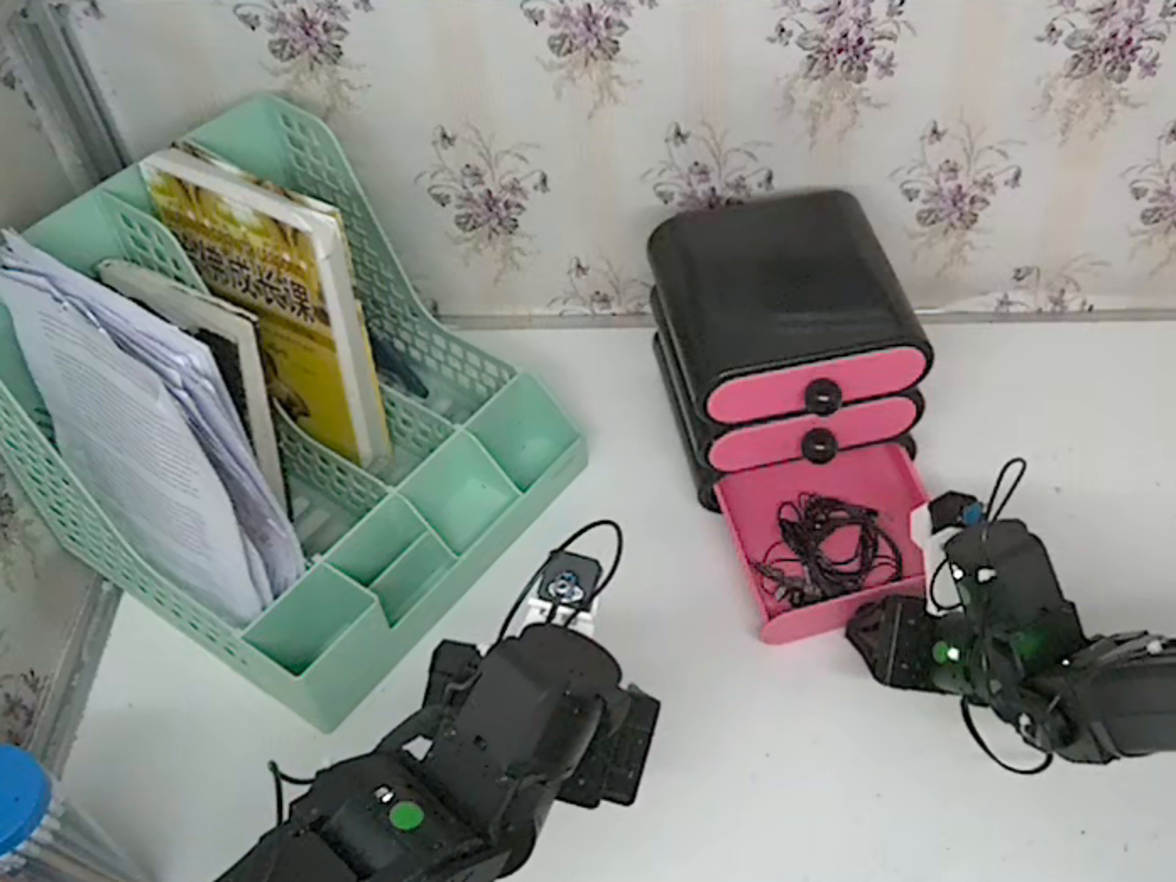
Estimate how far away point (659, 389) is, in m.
1.166
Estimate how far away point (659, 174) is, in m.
1.156
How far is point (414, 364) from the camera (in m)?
1.162
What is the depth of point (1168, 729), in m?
0.659
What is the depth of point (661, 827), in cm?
89.7
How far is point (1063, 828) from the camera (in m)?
0.907
